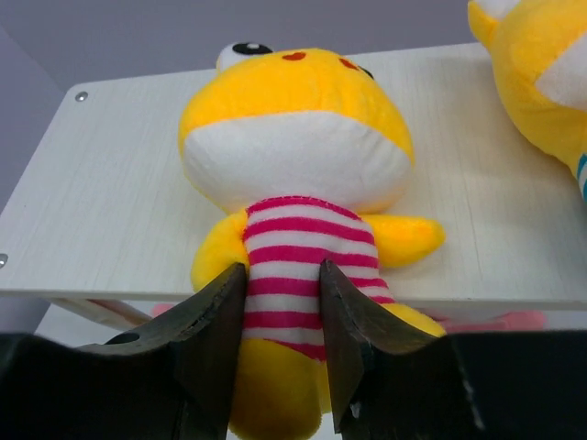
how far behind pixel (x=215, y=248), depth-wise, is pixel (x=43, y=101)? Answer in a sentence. Along the viewing axis, pixel (x=43, y=101) lies beyond pixel (x=215, y=248) by 0.452 m.
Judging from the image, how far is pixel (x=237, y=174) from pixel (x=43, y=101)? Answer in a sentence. Measured in 3D, the distance from pixel (x=237, y=174) to pixel (x=43, y=101) is 0.629 m.
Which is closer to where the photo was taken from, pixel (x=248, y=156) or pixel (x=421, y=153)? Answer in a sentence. Looking at pixel (x=248, y=156) and pixel (x=421, y=153), the camera sits closer to pixel (x=248, y=156).
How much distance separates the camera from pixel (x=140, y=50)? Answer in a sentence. Pixel (x=140, y=50) has a depth from the camera of 0.484 m.
